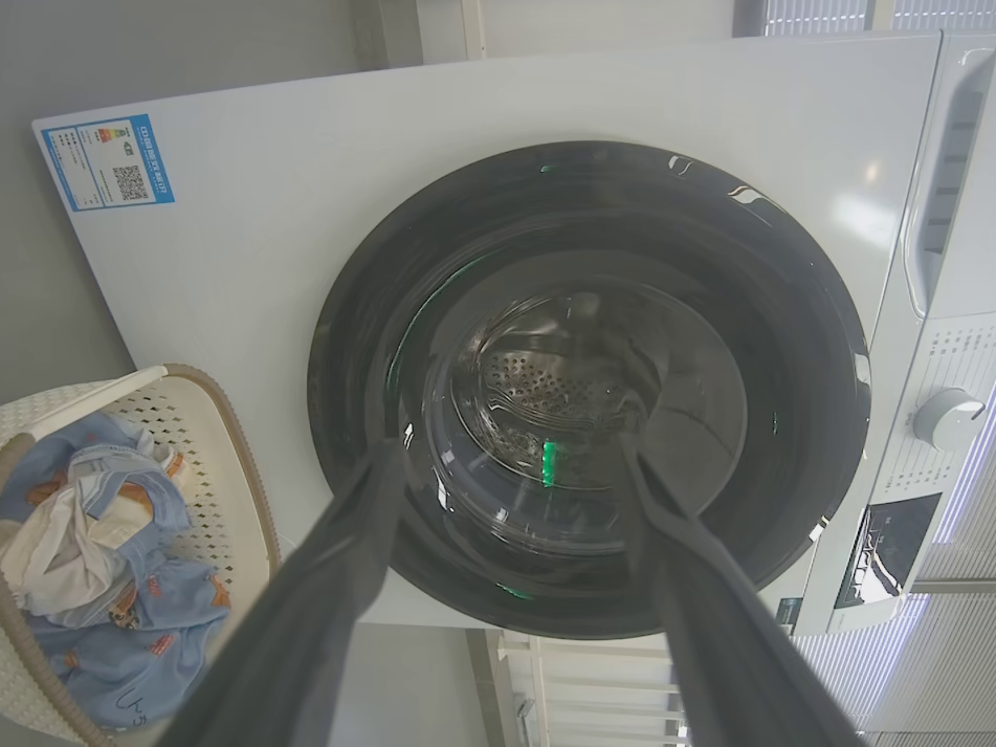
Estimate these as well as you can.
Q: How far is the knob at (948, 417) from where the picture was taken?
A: 412 mm
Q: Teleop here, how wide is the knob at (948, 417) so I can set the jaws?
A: 52 mm
